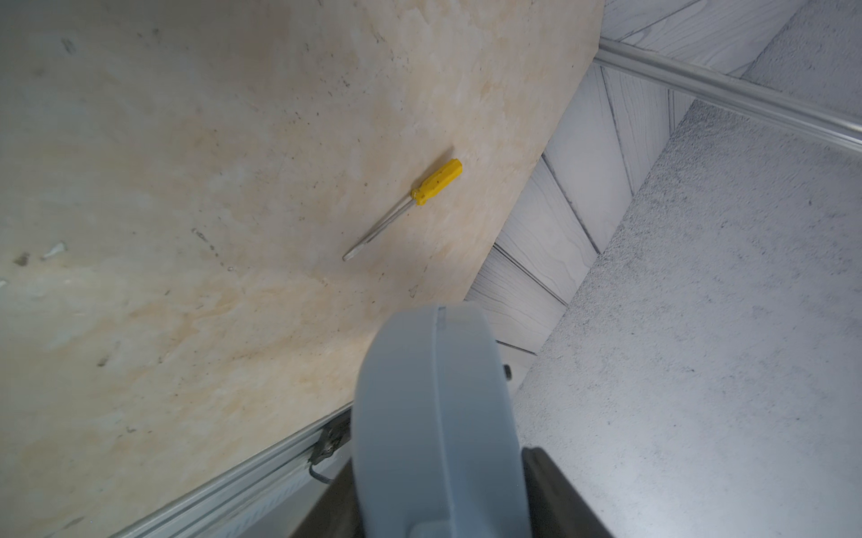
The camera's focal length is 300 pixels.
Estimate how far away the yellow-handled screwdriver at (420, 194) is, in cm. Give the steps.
Physical size ≈ 13.9 cm
Edges: (357, 242), (461, 164)
Apparent size = sqrt((461 - 357)^2 + (242 - 164)^2) = 130 px
Depth = focal length * physical size / apparent size = 300 * 13.9 / 130 = 32.1 cm
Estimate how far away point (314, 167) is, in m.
0.20
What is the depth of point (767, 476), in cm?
54.4
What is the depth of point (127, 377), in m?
0.17
